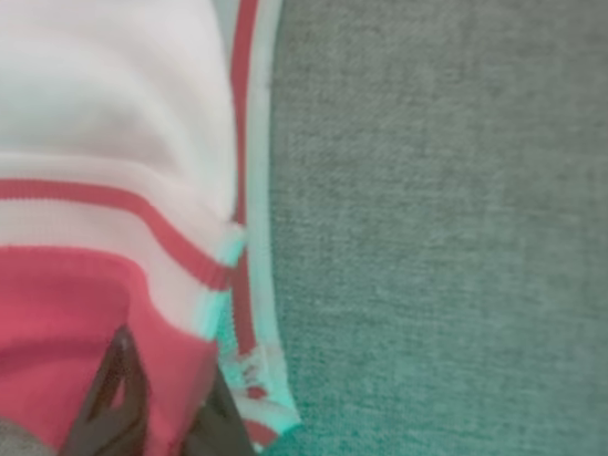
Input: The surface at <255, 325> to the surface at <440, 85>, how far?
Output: 0.055 m
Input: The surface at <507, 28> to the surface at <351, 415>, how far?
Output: 0.076 m
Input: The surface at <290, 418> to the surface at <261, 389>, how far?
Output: 0.008 m
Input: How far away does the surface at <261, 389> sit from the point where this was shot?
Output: 0.099 m
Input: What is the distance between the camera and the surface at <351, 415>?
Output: 0.102 m
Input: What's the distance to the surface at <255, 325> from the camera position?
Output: 0.100 m
